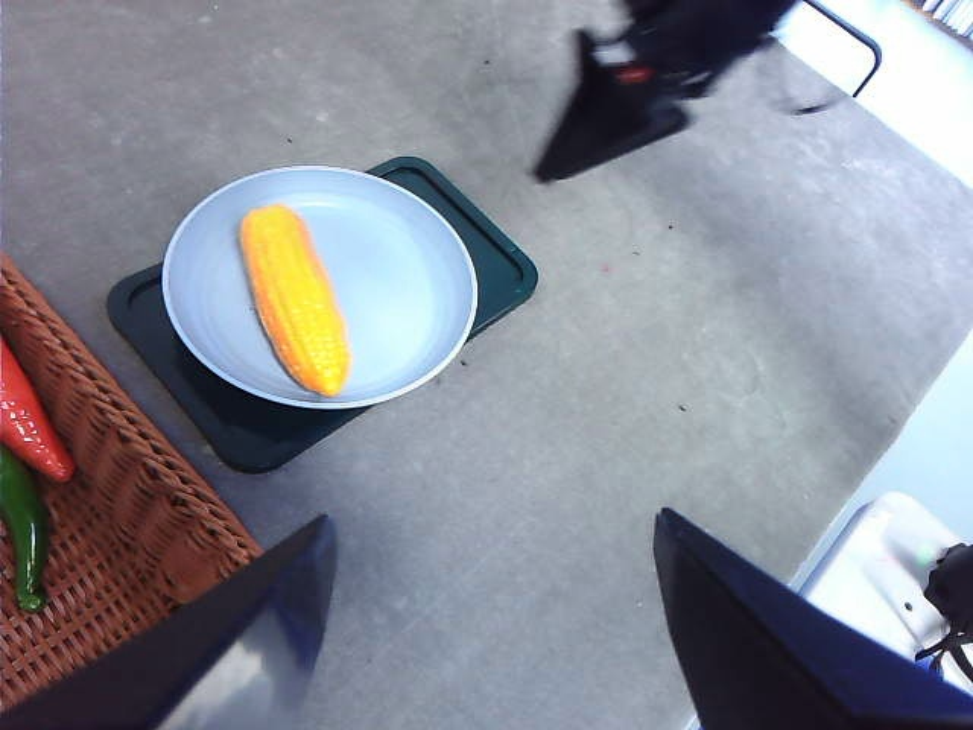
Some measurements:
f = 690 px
To slip past the corn without contact, should the gripper travel along the right or left part of the frame?
=> Right
To turn away from the brown wicker basket located at 143,533, should the wrist camera pan left or right?
=> Right
Of two statements, 'the corn is left of the centre' and 'the corn is right of the centre', which is true, the second or the first?
=> The first
